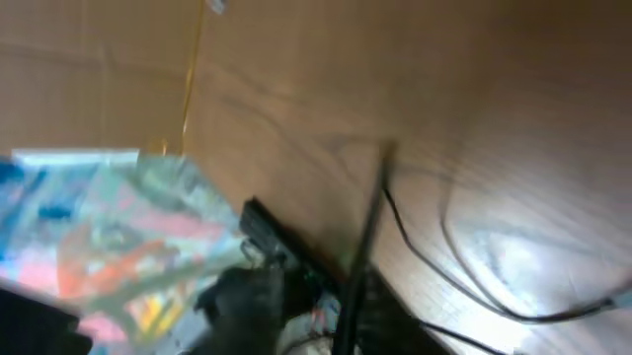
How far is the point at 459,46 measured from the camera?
1.008 ft

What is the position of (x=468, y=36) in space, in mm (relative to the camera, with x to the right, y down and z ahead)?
(147, -132, 301)

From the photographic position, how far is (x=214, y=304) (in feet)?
1.187

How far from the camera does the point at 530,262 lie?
0.896 ft

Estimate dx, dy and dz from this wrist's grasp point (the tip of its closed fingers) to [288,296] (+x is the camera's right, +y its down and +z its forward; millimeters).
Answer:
(-31, 123, 325)

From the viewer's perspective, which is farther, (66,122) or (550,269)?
(66,122)

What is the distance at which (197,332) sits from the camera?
34.8 cm

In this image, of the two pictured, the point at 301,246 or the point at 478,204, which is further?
the point at 301,246

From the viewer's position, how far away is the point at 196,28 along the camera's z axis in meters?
0.731

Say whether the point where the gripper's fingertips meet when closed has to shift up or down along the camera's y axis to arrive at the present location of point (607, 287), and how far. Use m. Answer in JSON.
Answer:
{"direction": "down", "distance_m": 0.048}

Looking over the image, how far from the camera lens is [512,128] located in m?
0.278

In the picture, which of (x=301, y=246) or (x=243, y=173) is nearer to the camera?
(x=301, y=246)

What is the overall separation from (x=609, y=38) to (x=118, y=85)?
0.789 meters

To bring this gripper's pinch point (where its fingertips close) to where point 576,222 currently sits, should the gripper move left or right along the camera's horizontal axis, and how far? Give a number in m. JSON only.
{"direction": "right", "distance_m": 0.206}

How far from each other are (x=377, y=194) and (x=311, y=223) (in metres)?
0.132

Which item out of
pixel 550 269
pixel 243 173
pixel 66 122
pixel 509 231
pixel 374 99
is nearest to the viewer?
pixel 550 269

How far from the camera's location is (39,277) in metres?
0.773

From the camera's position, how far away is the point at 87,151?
0.709m

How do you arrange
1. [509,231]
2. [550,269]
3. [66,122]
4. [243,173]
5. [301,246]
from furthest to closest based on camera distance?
[66,122]
[243,173]
[301,246]
[509,231]
[550,269]

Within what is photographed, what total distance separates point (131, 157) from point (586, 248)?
84.8 cm

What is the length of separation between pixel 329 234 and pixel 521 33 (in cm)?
31.4

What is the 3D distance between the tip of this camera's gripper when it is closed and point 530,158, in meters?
0.259

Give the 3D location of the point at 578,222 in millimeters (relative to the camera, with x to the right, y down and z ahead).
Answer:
(207, 36, 248)

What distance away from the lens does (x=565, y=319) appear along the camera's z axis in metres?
0.257

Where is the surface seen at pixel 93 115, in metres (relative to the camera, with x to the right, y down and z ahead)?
(-0.473, -0.130, 0.684)

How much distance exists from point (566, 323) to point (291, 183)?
0.364 m

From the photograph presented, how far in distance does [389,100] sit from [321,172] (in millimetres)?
143
